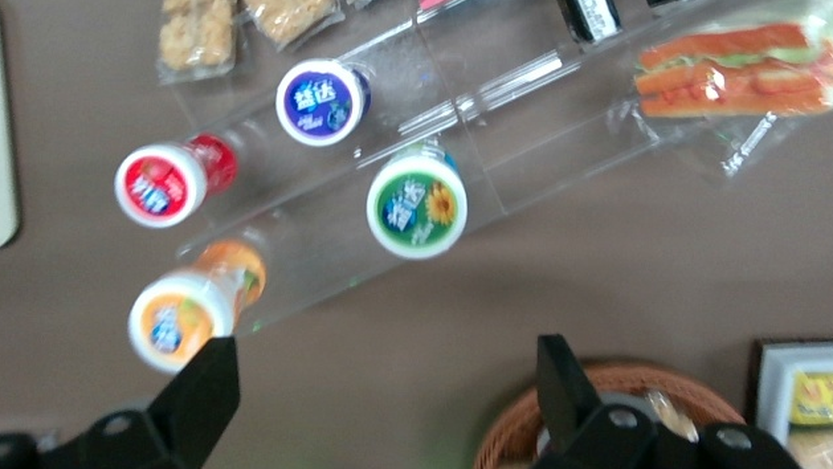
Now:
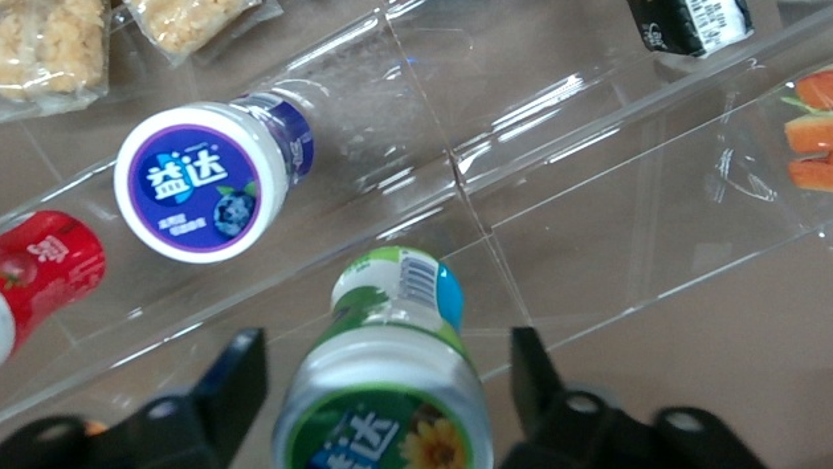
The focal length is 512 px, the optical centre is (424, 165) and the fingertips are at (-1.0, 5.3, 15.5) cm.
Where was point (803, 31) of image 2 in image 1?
[647, 29]
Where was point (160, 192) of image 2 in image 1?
[300, 106]
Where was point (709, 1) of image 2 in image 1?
[595, 13]
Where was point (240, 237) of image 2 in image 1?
[339, 131]
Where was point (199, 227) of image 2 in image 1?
[318, 125]
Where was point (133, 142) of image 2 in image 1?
[288, 79]
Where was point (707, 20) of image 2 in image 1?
[595, 23]
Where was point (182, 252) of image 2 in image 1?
[308, 139]
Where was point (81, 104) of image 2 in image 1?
[219, 73]
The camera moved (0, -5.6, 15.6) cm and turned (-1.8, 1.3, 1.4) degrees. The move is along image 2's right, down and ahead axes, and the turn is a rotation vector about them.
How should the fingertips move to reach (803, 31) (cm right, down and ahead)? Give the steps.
Same point in image 1: (647, 29)
Lens distortion: small
Without the rotation = (647, 29) rotated by (1.8, -1.3, -1.4) degrees = (632, 8)
Parallax in x = 632 - 803 = -171 px
Pixels from centre = 632 - 424 = 208 px
Depth = (focal length * move right - pixels from centre * move ahead) / parallax = (512 * 0 - 208 * 15.6) / (-171) = (0 - 3244.8) / (-171) = -3244.8 / (-171) = 19.0 cm
Right of the camera ~ 14.3 cm
Down from the camera ~ -5.0 cm
From the fingertips = (right, down, depth) - fingertips = (14.3, -5.0, 19.0) - (-1.0, 5.3, 15.5) = (15.3, -10.3, 3.5) cm
Between the fingers? no
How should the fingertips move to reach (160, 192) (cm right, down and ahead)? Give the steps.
Same point in image 1: (300, 106)
Lens distortion: small
Without the rotation = (300, 106) rotated by (1.8, -1.3, -1.4) degrees = (285, 92)
Parallax in x = 285 - 160 = 125 px
Pixels from centre = 285 - 424 = -139 px
Depth = (focal length * move right - pixels from centre * move ahead) / parallax = (512 * 0 - (-139) * 15.6) / 125 = (0 - (-2168.4)) / 125 = 2168.4 / 125 = 17.3 cm
Right of the camera = (x - centre x) * depth / focal length = (160 - 424) * 17.3 / 512 = -8.9 cm
Down from the camera = (y - centre y) * depth / focal length = (192 - 165) * 17.3 / 512 = 0.9 cm
From the fingertips = (right, down, depth) - fingertips = (-8.9, 0.9, 17.3) - (-1.0, 5.3, 15.5) = (-7.9, -4.4, 1.8) cm
Between the fingers? no
